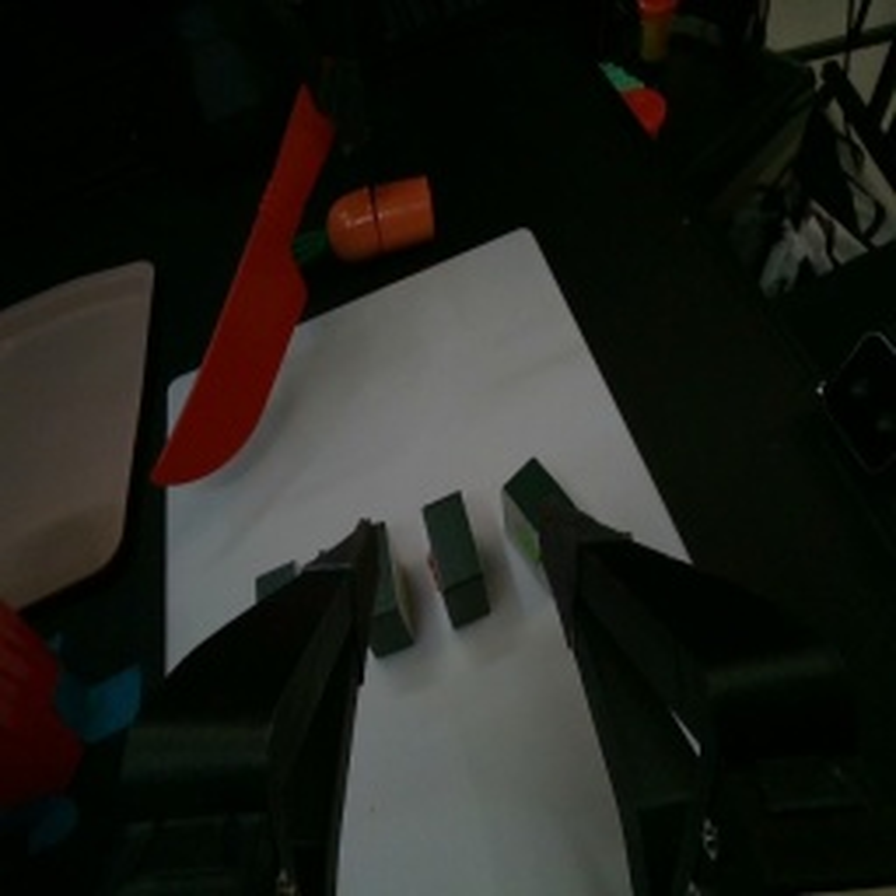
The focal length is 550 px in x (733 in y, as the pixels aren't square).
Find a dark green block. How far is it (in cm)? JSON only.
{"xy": [453, 551], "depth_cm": 25.7}
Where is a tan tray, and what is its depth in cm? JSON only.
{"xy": [71, 355], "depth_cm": 41.2}
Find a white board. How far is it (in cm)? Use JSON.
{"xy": [477, 771], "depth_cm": 25.0}
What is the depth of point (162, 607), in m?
0.31
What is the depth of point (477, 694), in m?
0.27
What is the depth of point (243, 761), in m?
0.07
